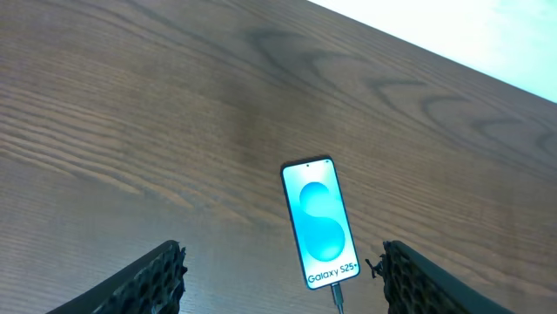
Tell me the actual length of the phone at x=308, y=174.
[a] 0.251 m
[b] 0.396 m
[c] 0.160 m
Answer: c
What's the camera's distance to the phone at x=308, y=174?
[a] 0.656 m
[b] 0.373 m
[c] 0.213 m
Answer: b
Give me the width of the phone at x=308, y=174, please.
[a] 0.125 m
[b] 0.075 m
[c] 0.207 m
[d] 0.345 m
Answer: b
